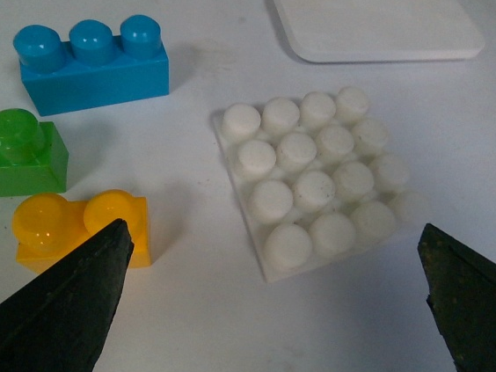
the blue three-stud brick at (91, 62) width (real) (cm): 6.2
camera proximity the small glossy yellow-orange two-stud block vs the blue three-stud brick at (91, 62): small glossy yellow-orange two-stud block
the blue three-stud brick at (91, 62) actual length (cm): 9.5
